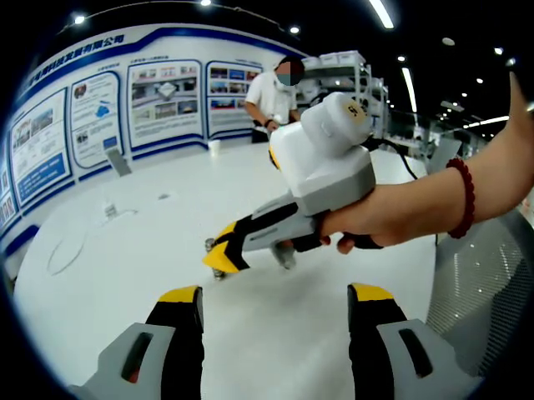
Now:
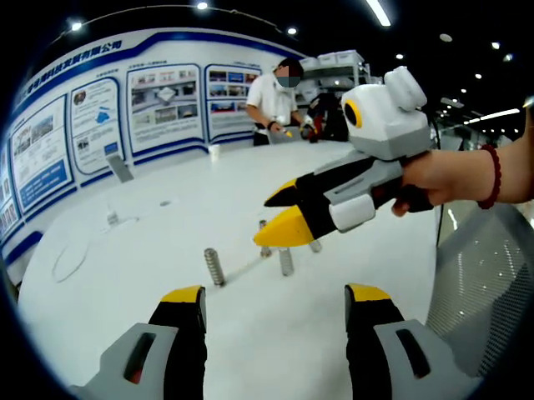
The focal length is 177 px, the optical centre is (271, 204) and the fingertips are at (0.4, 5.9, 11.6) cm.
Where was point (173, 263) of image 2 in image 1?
[171, 256]
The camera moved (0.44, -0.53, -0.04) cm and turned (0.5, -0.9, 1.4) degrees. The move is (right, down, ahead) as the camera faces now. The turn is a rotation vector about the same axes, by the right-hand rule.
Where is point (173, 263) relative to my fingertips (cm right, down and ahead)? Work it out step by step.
Same point in image 1: (171, 256)
Lens distortion: too large to triangulate
Depth ≈ 24.0 cm
Right of the camera ≈ -15.6 cm
Down from the camera ≈ 9.4 cm
Offset = (right, down, depth) − fingertips = (-15.6, 9.4, 24.0) − (0.4, 5.9, 11.6) = (-16.0, 3.5, 12.4) cm
Between the fingers? no
